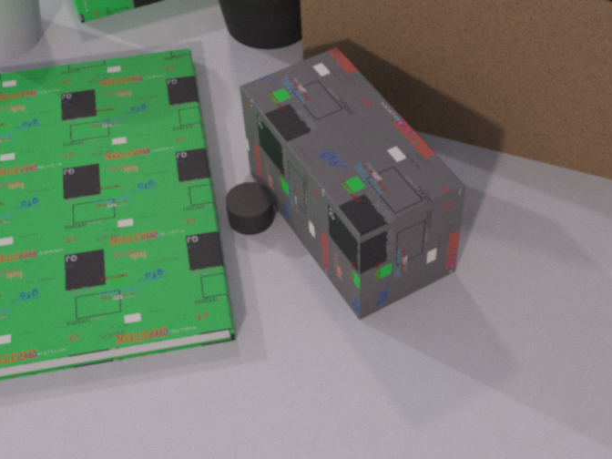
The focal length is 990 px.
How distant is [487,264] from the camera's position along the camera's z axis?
0.573 meters

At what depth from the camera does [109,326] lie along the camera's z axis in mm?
542

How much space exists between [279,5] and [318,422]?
295 millimetres

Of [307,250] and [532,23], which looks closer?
[532,23]

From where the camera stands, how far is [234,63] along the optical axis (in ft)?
2.282

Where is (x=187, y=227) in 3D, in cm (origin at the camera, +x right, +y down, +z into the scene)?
(-7.0, -0.1, 58.5)

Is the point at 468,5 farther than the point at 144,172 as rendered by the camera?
No

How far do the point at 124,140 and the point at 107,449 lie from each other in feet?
0.689

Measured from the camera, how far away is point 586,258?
0.573 metres

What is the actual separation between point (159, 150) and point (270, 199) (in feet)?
0.280

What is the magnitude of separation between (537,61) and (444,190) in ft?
0.370

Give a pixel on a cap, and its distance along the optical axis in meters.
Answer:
(249, 208), 0.586 meters

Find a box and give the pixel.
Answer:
(352, 180)

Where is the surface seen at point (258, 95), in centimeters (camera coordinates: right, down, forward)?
(-2.7, -7.6, 56.3)

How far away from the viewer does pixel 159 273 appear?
56.4cm

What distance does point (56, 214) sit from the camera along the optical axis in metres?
0.596

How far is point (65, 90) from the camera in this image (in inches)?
26.21

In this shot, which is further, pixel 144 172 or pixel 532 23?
pixel 144 172

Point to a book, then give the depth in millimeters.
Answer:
(76, 219), 592 millimeters

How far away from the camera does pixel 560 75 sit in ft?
1.861
